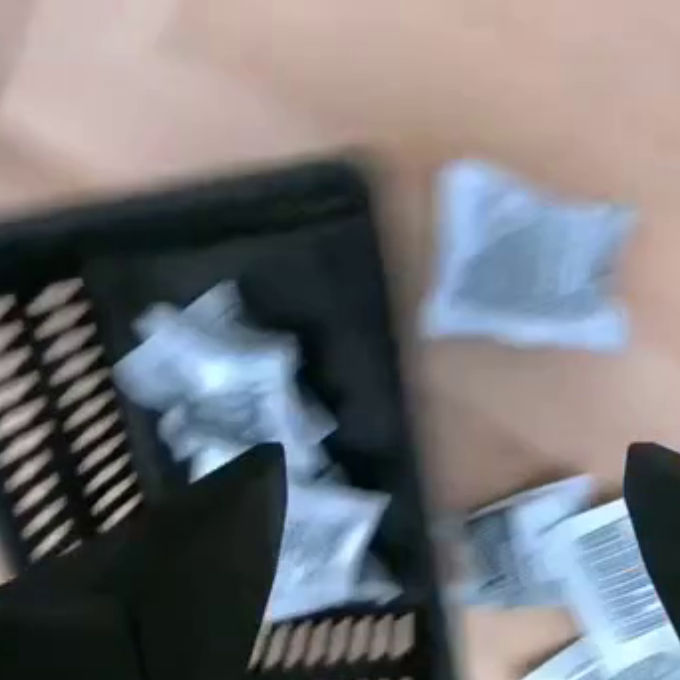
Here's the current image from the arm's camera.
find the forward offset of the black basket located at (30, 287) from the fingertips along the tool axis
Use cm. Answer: 7.0cm.
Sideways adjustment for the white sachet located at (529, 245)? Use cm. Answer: Right by 2.3cm.
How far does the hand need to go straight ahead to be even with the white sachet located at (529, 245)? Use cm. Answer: 7.8cm.
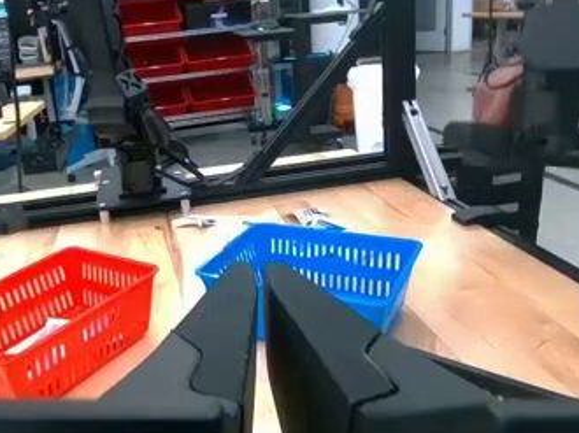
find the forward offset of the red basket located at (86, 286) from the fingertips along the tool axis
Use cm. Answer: 35.3cm.
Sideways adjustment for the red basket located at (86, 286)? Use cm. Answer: Left by 12.2cm.
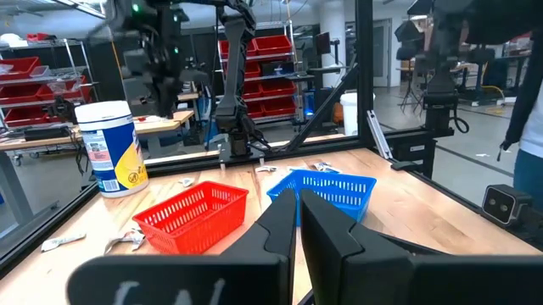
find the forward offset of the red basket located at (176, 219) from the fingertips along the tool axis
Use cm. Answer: 30.2cm.
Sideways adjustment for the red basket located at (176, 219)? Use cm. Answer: Left by 17.7cm.
